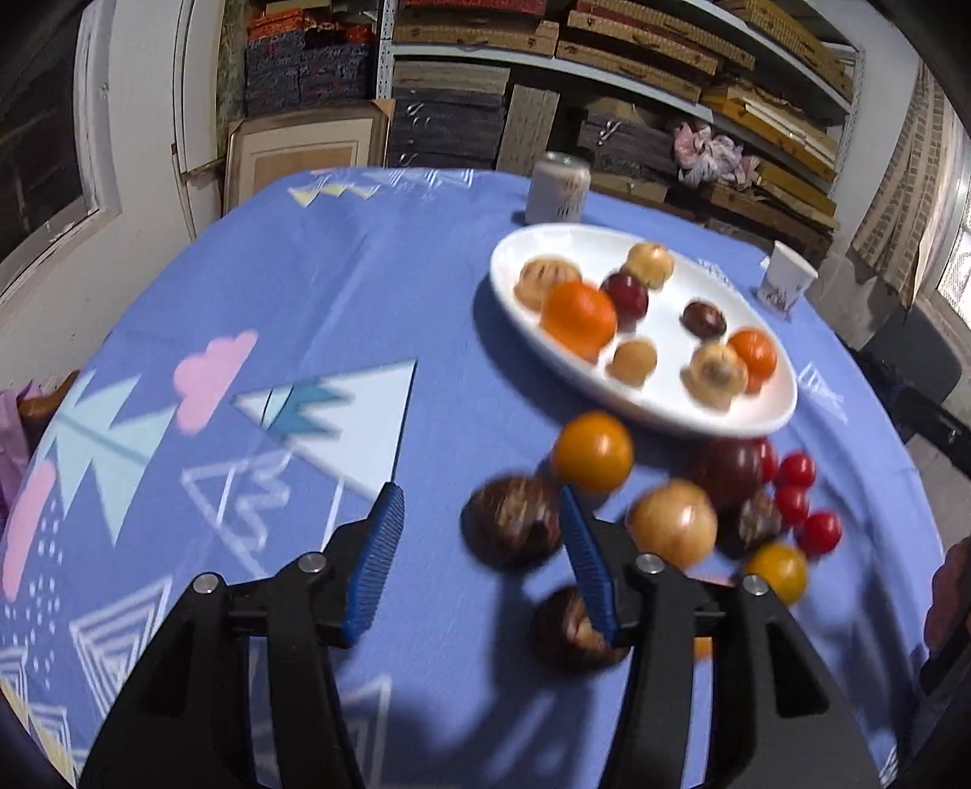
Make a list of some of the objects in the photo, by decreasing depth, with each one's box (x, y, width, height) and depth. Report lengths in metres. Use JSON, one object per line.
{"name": "wooden picture frame", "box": [223, 101, 168, 113], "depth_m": 0.954}
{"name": "silver can", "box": [525, 152, 65, 73], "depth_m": 0.343}
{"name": "dark brown round fruit", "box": [681, 300, 45, 40], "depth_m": 0.263}
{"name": "dark brown round fruit", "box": [600, 271, 49, 61], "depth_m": 0.236}
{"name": "white oval plate", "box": [490, 223, 307, 215], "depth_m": 0.214}
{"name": "orange fruit", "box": [726, 328, 52, 66], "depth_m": 0.213}
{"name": "orange fruit", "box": [540, 281, 78, 83], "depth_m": 0.198}
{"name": "red cherry tomato", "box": [753, 438, 26, 46], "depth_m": 0.169}
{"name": "orange fruit", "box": [550, 411, 84, 84], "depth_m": 0.151}
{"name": "dark brown round fruit", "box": [691, 438, 71, 75], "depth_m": 0.141}
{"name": "dark brown round fruit", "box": [466, 476, 95, 91], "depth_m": 0.139}
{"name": "yellow onion", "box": [626, 479, 91, 91], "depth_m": 0.131}
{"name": "dark brown round fruit", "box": [529, 585, 100, 87], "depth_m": 0.110}

